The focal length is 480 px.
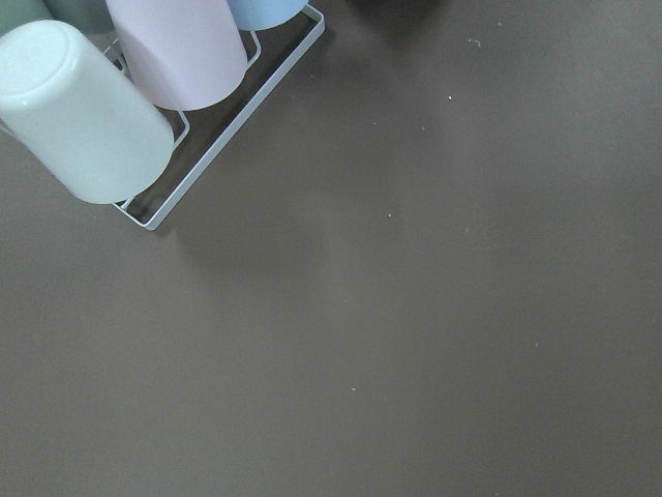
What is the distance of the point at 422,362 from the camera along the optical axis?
35.0cm

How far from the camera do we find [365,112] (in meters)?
0.392

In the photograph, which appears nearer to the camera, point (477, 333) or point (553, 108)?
point (477, 333)

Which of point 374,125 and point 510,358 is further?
point 374,125

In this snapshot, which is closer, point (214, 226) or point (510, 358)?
point (510, 358)

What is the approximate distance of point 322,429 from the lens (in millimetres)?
344

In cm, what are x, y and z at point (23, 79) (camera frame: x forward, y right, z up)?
(22.9, -14.8, 8.3)

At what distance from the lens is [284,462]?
341 mm

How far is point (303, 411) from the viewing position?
34.8 centimetres

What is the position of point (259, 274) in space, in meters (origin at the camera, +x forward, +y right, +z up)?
(0.369, -0.056, -0.018)

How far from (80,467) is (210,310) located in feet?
0.476

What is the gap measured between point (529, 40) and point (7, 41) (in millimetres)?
368

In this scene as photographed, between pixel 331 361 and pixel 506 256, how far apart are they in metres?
0.153

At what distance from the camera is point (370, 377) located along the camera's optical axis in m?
0.350

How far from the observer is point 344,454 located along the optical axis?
34.0 centimetres

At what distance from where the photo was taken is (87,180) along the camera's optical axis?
27.6cm

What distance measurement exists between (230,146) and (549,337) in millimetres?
286

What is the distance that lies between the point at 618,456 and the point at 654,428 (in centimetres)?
3.3

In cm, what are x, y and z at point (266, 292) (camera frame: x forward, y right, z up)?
(36.6, -5.0, -3.1)

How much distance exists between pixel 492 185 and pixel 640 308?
0.138 meters

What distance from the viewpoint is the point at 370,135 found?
38.8 centimetres
